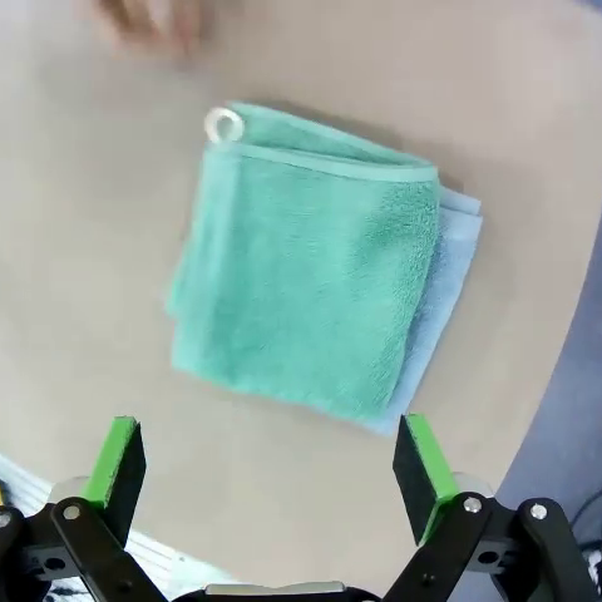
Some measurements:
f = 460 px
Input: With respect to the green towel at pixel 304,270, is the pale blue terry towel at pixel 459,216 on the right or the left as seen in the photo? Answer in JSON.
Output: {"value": "right"}
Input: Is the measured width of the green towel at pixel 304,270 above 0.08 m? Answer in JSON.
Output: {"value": true}
